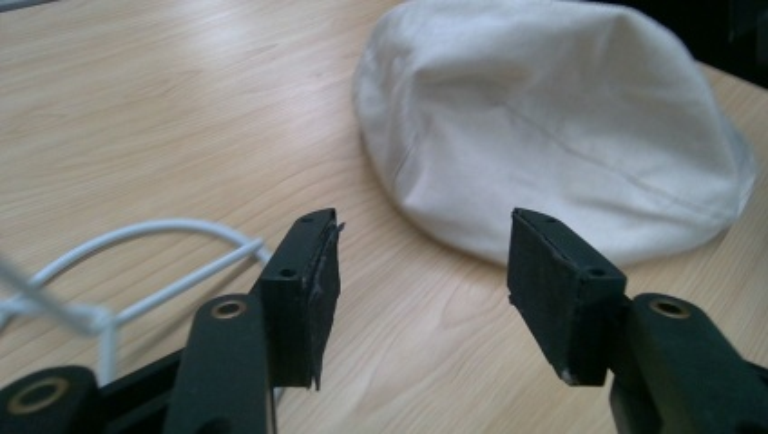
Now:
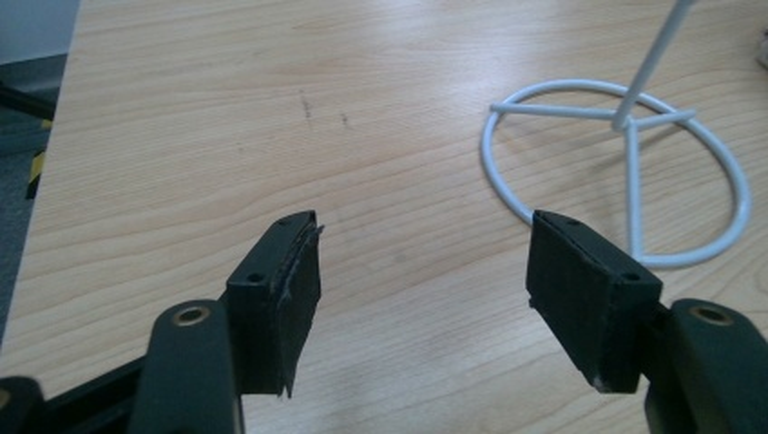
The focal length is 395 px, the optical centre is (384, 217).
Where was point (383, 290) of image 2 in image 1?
out of view
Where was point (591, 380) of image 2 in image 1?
on the gripper
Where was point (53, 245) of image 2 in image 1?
out of view
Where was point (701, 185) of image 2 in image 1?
hidden
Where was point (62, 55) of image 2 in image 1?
out of view
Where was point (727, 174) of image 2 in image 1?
hidden
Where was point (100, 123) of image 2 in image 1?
out of view
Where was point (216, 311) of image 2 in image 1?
on the gripper
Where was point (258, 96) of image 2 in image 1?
out of view
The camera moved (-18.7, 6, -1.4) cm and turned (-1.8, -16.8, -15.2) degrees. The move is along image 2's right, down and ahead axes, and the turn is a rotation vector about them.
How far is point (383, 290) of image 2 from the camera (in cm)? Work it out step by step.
In image 1: out of view, so can't triangulate
Depth ≈ 17.4 cm
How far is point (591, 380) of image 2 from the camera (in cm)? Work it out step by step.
In image 1: it moves with the camera, so can't triangulate
Depth ≈ 7.8 cm
